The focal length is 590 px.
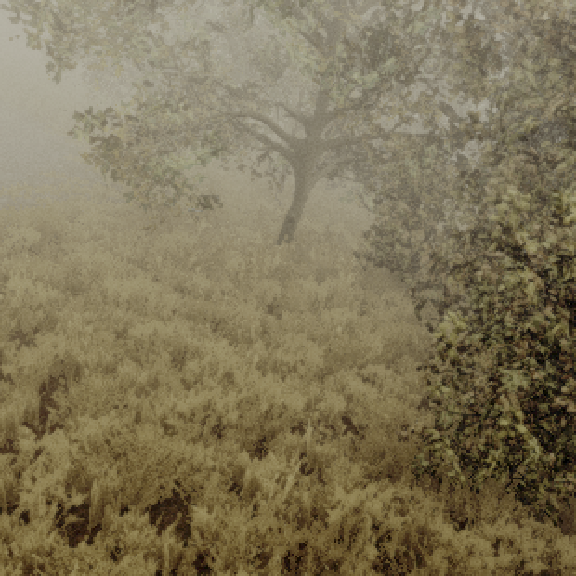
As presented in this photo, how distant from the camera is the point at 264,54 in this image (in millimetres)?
12735

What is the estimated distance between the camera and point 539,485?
185 inches

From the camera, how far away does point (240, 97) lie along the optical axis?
510 inches

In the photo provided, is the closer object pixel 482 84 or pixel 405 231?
pixel 482 84

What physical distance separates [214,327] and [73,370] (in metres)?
2.20

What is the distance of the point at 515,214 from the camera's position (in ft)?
17.4

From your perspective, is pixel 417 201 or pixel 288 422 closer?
pixel 288 422

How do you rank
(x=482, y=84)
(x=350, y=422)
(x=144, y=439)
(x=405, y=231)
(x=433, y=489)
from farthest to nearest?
(x=405, y=231) > (x=350, y=422) > (x=482, y=84) > (x=433, y=489) > (x=144, y=439)

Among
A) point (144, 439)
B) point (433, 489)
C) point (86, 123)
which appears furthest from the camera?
point (86, 123)

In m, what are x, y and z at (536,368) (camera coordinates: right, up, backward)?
(1.79, -0.57, -4.11)

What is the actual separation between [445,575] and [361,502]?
0.85 metres

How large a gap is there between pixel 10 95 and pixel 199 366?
68.5 feet

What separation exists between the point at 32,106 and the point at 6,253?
14940mm

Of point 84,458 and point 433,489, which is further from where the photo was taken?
point 433,489

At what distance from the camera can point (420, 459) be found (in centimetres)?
551

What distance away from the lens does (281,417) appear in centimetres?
683

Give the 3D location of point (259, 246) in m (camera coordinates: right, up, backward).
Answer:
(-0.43, 0.75, -10.33)

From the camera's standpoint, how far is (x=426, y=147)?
1028 cm

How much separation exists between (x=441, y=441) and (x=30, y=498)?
10.6 feet

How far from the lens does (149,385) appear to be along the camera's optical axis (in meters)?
6.81

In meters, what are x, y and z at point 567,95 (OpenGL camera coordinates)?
(3.09, 2.12, -6.05)

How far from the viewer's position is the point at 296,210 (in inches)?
455

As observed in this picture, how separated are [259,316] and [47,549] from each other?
14.8 feet
